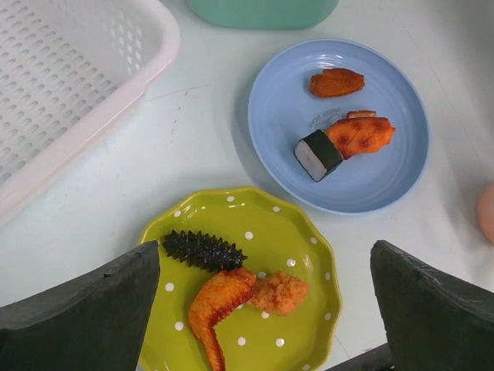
- Would the NumPy slice img[:, img.shape[1] // 2:] include the blue plate at pixel 374,177?
- yes
- Which side of the image is free of the blue plate at pixel 374,177, left or right?
- left
